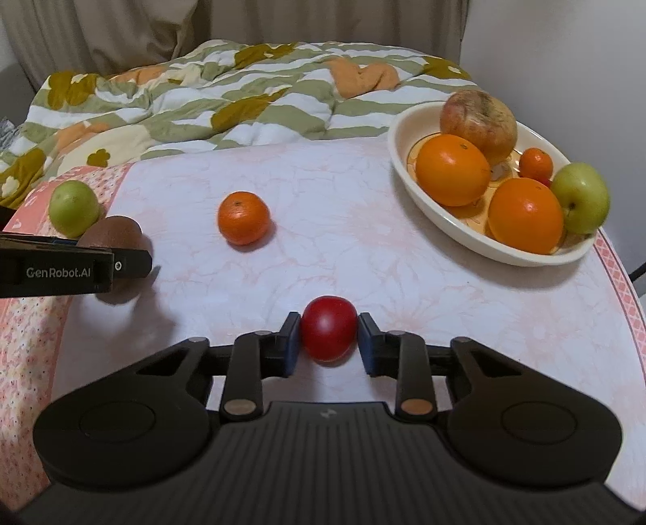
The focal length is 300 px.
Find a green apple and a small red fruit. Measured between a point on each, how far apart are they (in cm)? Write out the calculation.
Green apple: at (579, 188), depth ≈ 15.6 cm
Small red fruit: at (328, 321), depth ≈ 13.3 cm
Difference in the image plane ≈ 19.7 cm
Depth difference = 15.6 - 13.3 = 2.3 cm
Straight-line distance = √(difference in the image plane² + depth difference²) = √(19.7² + 2.3²) = 19.8 cm
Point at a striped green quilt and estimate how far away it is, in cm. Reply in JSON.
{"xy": [227, 93], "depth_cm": 72.3}
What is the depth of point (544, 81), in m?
0.618
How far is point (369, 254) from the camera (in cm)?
20.0
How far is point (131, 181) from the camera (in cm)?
25.0
